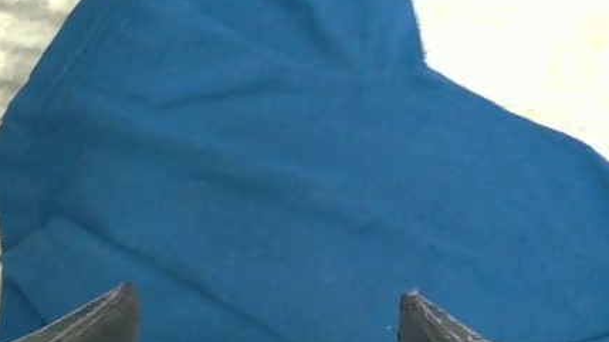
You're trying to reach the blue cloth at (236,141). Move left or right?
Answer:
left
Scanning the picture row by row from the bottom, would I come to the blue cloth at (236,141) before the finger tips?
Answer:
no
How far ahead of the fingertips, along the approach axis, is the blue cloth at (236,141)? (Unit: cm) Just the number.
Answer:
18
